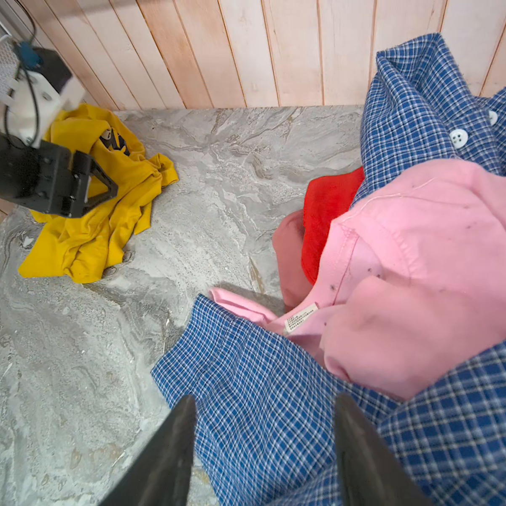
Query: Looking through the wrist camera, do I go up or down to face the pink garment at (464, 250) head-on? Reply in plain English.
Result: Up from the camera's view.
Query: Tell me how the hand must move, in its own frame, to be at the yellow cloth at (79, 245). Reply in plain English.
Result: Go 9.4 inches to the left, 3.0 inches down and 10.6 inches forward.
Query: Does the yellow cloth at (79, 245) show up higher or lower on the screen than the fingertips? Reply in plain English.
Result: The yellow cloth at (79, 245) is higher in the picture.
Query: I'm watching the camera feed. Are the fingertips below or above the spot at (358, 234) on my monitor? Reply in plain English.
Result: In the 2D image, the fingertips are below the spot at (358, 234).
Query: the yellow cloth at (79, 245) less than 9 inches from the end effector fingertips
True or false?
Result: false
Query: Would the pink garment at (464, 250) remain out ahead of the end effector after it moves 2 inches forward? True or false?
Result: true
